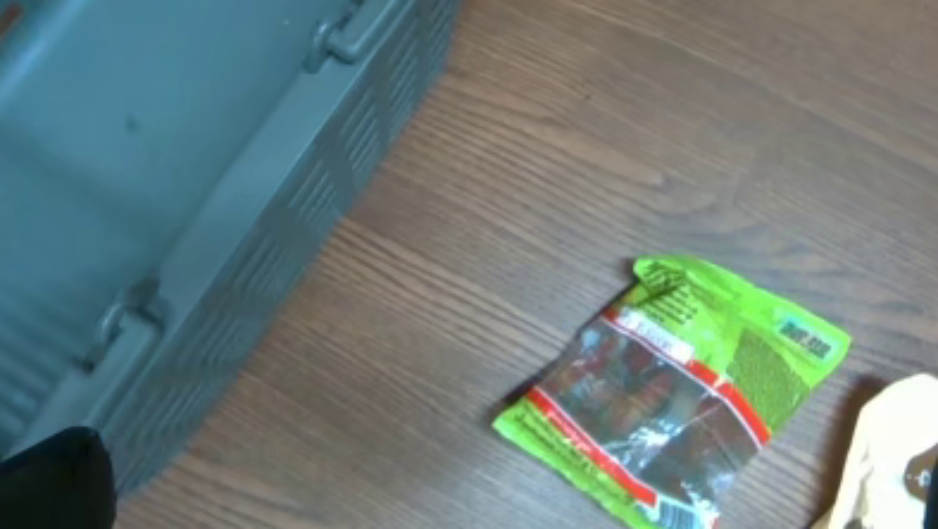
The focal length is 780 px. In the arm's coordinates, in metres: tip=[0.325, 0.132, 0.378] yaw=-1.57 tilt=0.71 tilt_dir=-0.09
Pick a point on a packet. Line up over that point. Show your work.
Packet: pixel (686, 372)
Where the gripper would land: (454, 414)
Offset right in the image ≈ 0.131 m
Offset up in the image ≈ 0.025 m
Image right, in the arm's axes = (cos(yaw), sin(yaw)) = (cos(-1.57), sin(-1.57)) = (0.001, -1.000)
Image up, in the arm's axes = (-sin(yaw), cos(yaw)) = (1.000, 0.001)
Move = offset right * image right + offset up * image up = 0.131 * (0.001, -1.000) + 0.025 * (1.000, 0.001) = (0.025, -0.131) m
Target = tip + move = (0.325, 0.132) + (0.025, -0.131) = (0.350, 0.001) m
Length of the move = sqrt(0.025^2 + (-0.131)^2) = 0.133 m
Already lined up (within 0.02 m)? 0.133 >= 0.02, so no
